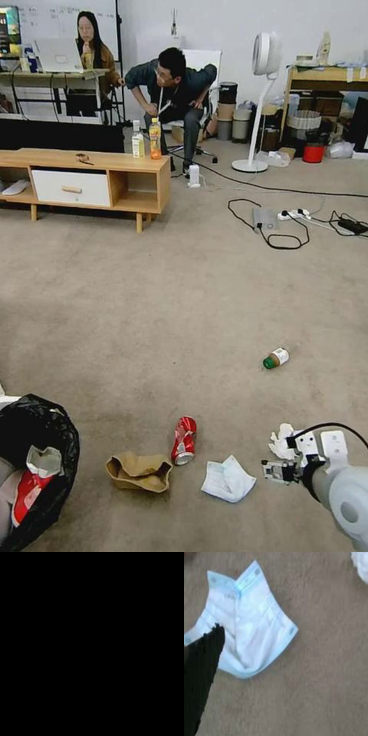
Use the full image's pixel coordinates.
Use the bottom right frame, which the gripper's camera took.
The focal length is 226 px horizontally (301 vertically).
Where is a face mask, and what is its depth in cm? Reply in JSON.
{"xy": [243, 620], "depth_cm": 27.2}
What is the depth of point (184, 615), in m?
0.294
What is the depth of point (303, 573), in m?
0.297
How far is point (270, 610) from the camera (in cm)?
27.2
